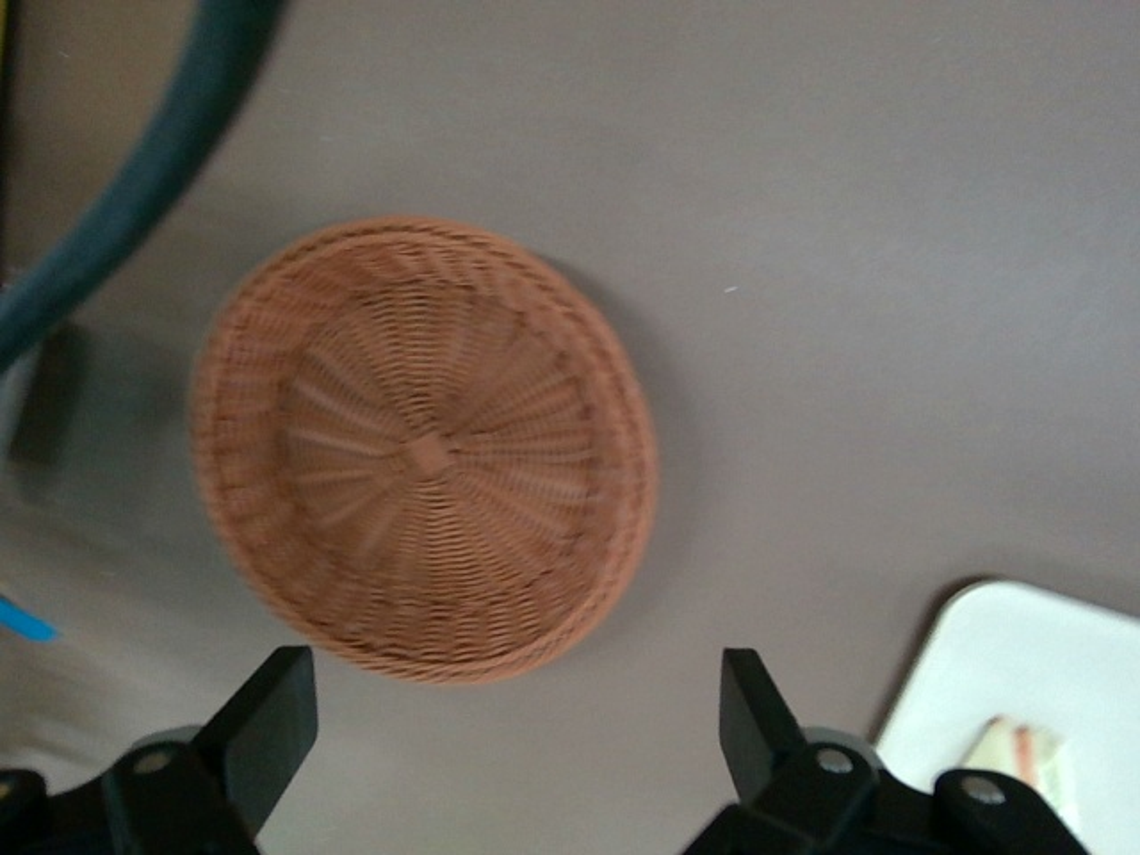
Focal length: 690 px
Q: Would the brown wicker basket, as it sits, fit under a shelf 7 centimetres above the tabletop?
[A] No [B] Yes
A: [B]
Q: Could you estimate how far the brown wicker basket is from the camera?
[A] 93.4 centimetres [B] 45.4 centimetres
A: [B]
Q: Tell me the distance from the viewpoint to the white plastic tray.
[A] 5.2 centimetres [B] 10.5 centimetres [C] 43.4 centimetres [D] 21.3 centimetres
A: [C]
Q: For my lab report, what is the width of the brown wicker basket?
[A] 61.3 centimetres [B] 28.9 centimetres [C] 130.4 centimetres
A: [B]
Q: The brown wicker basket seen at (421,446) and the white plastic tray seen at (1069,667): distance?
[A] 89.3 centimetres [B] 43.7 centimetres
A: [B]
